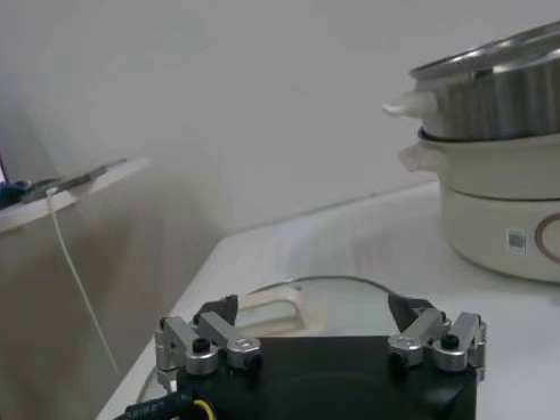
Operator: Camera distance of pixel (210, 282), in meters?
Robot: 0.602
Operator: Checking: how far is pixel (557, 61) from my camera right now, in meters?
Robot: 0.261
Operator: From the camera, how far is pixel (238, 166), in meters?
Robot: 0.756
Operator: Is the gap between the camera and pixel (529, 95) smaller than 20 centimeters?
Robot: No.
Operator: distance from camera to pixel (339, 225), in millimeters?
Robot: 658
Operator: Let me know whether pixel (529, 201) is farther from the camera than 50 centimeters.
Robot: No.
